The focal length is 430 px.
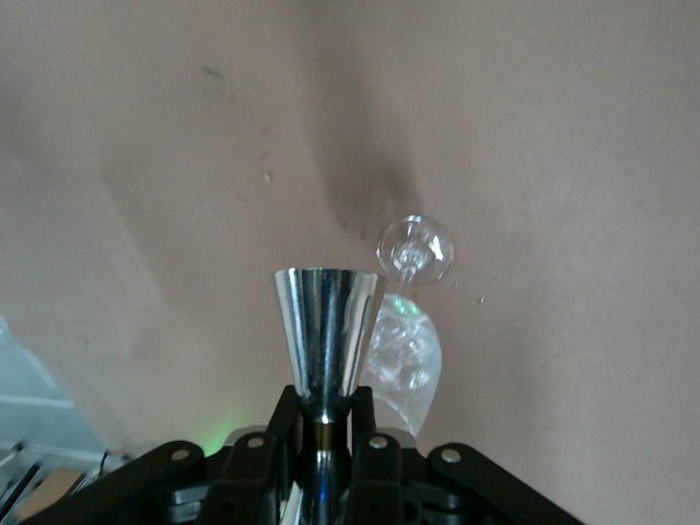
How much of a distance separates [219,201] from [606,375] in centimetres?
40.9

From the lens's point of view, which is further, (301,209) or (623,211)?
(301,209)

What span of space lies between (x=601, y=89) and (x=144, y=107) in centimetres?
37.2

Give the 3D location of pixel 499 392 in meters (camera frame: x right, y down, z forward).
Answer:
(0.154, 0.132, 0.446)

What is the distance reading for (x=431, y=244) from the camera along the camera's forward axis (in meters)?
0.38

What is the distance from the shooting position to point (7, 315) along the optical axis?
630 millimetres

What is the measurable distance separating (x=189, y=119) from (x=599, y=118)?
0.33m

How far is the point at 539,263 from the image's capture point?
0.36 m

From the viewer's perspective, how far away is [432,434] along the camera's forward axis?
511 millimetres

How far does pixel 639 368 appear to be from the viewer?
1.265 feet

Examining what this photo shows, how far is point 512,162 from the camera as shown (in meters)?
0.32

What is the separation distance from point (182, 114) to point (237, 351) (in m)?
0.29

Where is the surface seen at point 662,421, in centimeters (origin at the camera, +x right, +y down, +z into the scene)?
(30.0, 15.0, 40.9)

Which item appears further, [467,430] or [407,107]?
[467,430]

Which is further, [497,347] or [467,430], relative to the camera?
[467,430]

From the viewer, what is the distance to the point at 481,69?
296mm

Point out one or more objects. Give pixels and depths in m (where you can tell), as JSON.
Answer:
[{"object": "jigger", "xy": [325, 339], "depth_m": 0.134}, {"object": "glass", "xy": [408, 356]}]

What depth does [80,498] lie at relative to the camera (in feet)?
0.31
